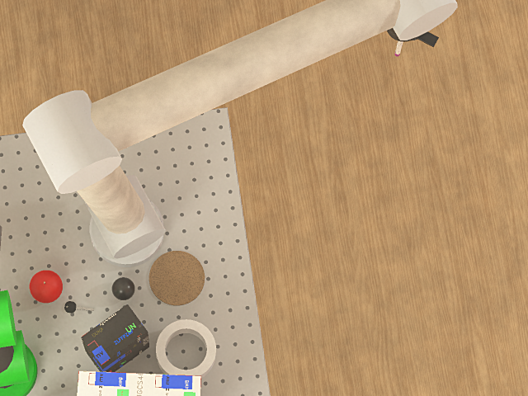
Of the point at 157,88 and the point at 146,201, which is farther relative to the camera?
the point at 146,201

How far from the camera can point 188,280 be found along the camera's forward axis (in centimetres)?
303.0

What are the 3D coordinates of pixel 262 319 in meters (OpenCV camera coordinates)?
(-0.003, 0.284, 3.793)

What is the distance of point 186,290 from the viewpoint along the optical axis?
9.924ft

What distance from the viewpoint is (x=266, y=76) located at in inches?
95.76

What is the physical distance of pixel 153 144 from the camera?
10.164 feet

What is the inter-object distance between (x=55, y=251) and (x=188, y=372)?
34.5cm

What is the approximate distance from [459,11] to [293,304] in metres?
0.848

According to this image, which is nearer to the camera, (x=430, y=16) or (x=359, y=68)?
(x=430, y=16)

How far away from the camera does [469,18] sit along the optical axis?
401.3 centimetres

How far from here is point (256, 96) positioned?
393.3cm

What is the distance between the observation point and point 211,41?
3963mm

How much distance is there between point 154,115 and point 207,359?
71.2 cm

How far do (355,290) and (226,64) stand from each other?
59.07 inches

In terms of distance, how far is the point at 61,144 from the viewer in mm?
2326

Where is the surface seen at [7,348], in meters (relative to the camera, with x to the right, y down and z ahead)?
(-0.433, 0.255, 2.748)

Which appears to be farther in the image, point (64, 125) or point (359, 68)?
point (359, 68)

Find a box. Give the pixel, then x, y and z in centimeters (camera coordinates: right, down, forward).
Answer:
(116,340), at (-25.7, 24.8, 283.6)
